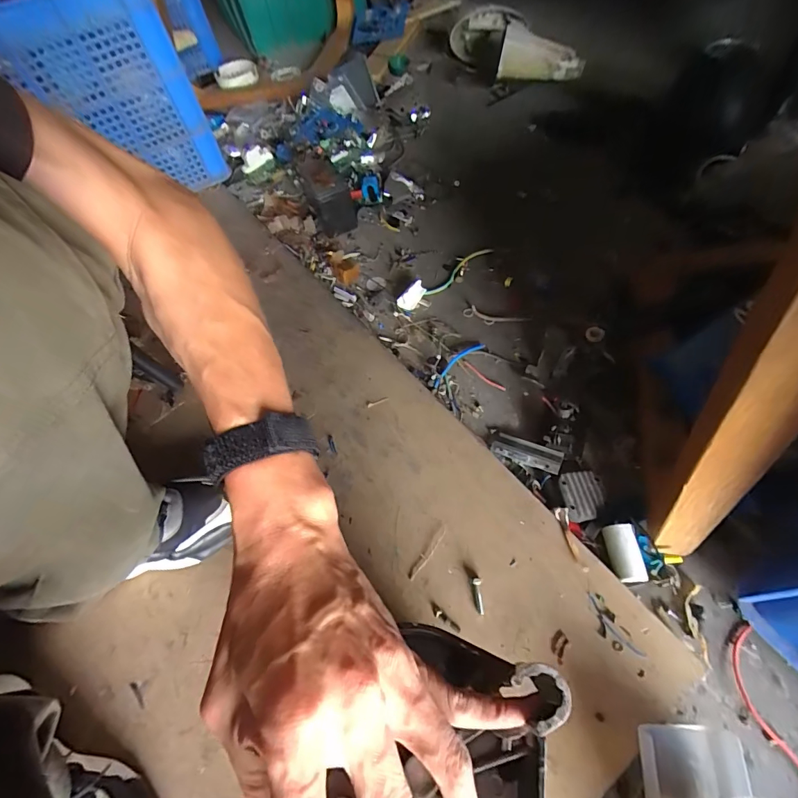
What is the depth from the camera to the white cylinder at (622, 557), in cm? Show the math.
Opposite edges: (616, 524), (634, 584)
Actual size parallel to the image plane: about 6.8 cm
Size in the image = sqrt((634 - 616)^2 + (584 - 524)^2) = 63 px
Focal length: about 410 px
Depth = focal length * actual size / size in the image = 410 * 6.8 / 63 = 44.3 cm
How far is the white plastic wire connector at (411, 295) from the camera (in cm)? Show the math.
Opposite edges: (396, 306), (422, 282)
Actual size parallel to the image plane: about 5.9 cm
Size in the image = sqrt((422 - 396)^2 + (306 - 282)^2) = 35 px
Depth = focal length * actual size / size in the image = 410 * 5.9 / 35 = 69.1 cm
